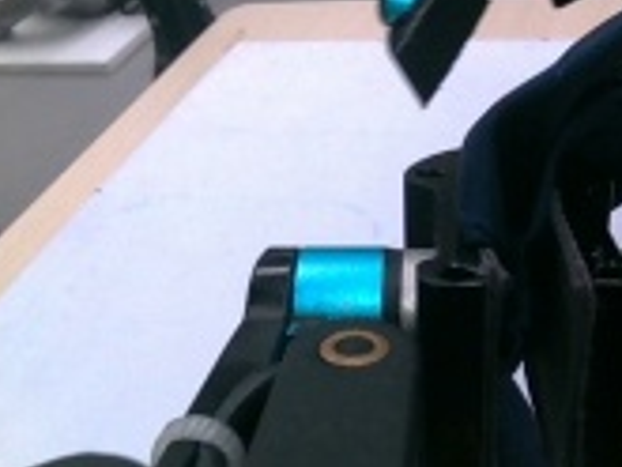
From the lens, the spot at pixel column 326, row 382 is about 2.7 in away.
In this image, the depth of the spot at pixel column 77, row 5 is roughly 94.5 in.
Weighing the spot at pixel column 461, row 318 against the spot at pixel column 148, row 276 for camera distance, the nearer is the spot at pixel column 461, row 318.
The depth of the spot at pixel column 382, row 434 is 2.5 in.
Comparing the spot at pixel column 424, row 16 with the spot at pixel column 24, row 340, the nearer to the camera is the spot at pixel column 424, row 16.
As the crow flies, the spot at pixel column 24, row 340 to the spot at pixel column 77, row 5 is 84.0 in.
The vector from the spot at pixel column 461, row 318 to the spot at pixel column 326, row 382 has a length of 0.9 in.
